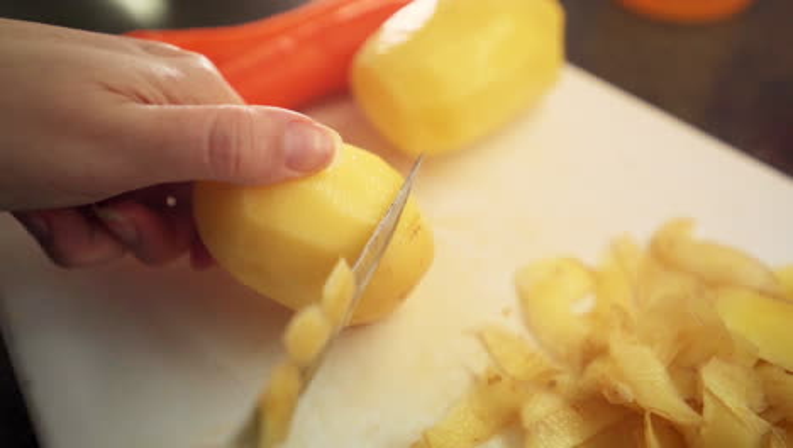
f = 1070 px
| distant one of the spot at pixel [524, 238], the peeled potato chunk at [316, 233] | the spot at pixel [524, 238] |
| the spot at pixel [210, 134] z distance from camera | 30.3 centimeters |
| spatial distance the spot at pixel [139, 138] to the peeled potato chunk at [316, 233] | 5.7 centimeters |
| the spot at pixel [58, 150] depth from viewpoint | 30.8 centimeters |
